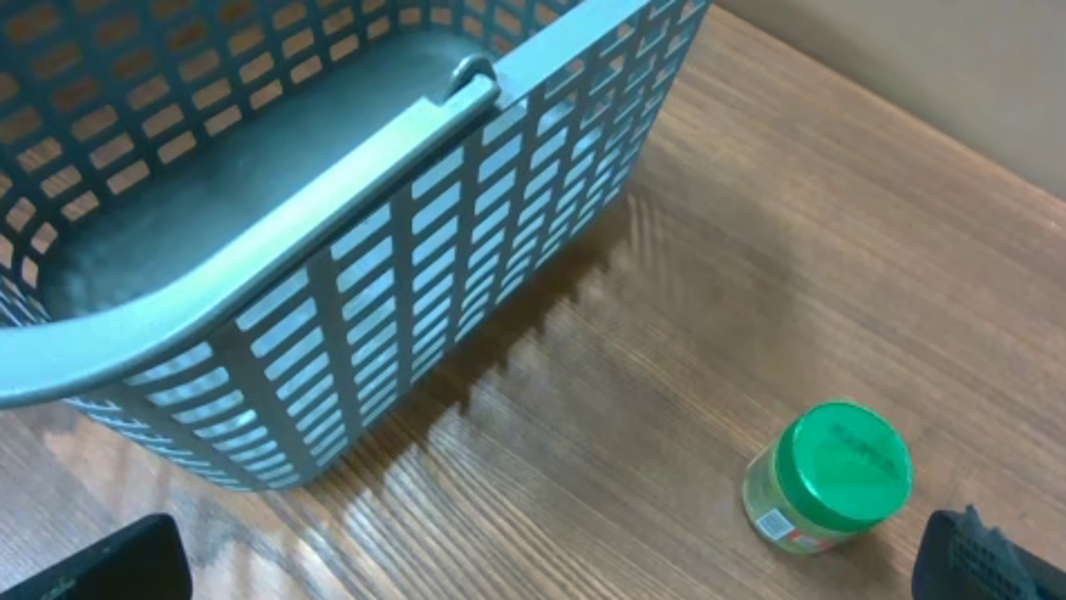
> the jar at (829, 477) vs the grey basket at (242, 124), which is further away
the grey basket
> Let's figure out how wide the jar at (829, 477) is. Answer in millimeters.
about 62 millimeters
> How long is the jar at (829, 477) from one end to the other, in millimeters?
about 97 millimeters
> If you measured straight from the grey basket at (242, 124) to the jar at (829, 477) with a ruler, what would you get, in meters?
about 0.458 meters
